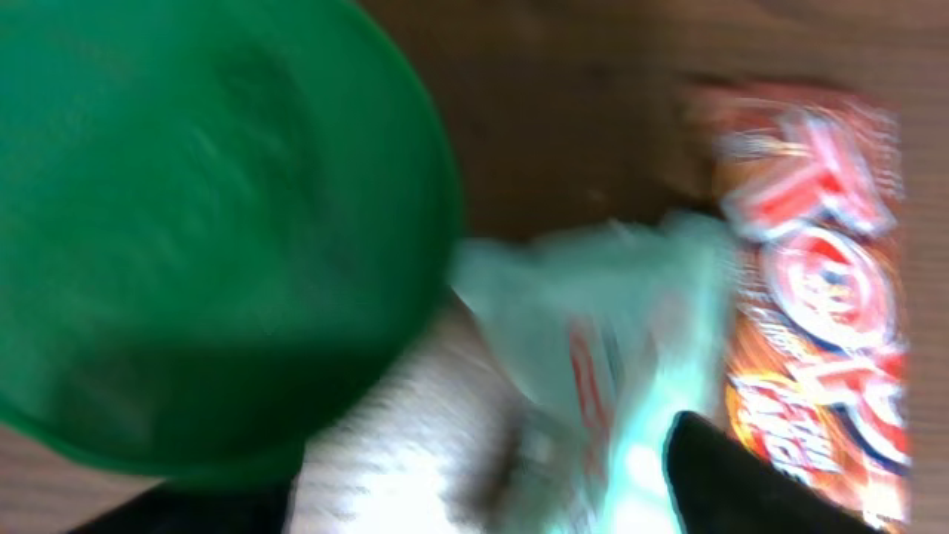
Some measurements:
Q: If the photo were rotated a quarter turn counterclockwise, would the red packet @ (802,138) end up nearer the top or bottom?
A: top
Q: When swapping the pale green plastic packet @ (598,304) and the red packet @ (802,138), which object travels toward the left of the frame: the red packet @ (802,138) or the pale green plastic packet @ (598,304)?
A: the red packet
